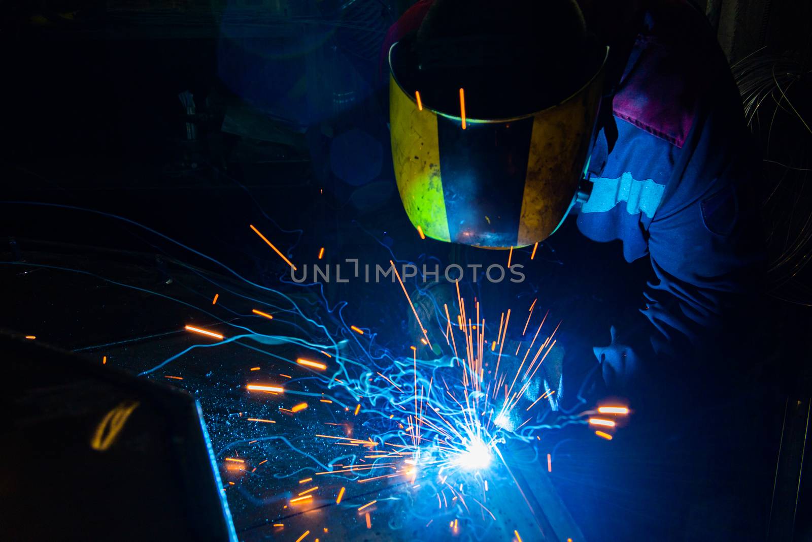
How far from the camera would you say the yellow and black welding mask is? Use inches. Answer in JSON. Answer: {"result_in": 25.1}
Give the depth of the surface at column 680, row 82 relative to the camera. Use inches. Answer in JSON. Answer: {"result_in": 28.8}
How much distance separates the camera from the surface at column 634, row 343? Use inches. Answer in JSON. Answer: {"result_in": 32.8}
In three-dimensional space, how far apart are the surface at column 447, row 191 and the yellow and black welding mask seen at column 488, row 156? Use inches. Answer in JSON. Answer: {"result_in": 2.5}
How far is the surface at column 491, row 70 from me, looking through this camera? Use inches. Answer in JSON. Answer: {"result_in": 24.7}
